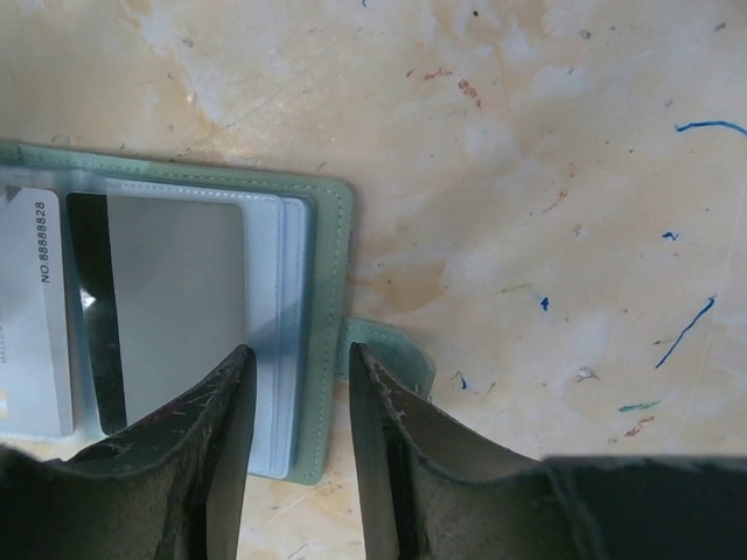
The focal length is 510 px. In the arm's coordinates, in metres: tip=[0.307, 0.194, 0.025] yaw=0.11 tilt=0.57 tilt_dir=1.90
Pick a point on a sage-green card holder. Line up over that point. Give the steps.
Sage-green card holder: at (330, 331)
Where the gripper would land: (303, 349)
Gap right in the image ≈ 0.008 m
Gap up in the image ≈ 0.004 m
Image right, in the arm's axes = (cos(yaw), sin(yaw)) = (cos(0.11), sin(0.11)) = (0.994, 0.110)
Image up, in the arm's axes = (-sin(yaw), cos(yaw)) = (-0.110, 0.994)
Move = gap right × image right + gap up × image up = 0.008 × (0.994, 0.110) + 0.004 × (-0.110, 0.994) = (0.008, 0.005) m
Target = tip + move = (0.307, 0.194) + (0.008, 0.005) = (0.315, 0.199) m
Distance to move = √(0.008² + 0.005²) = 0.009 m
Lined up already (within 0.02 m)? 0.009 < 0.02, so yes
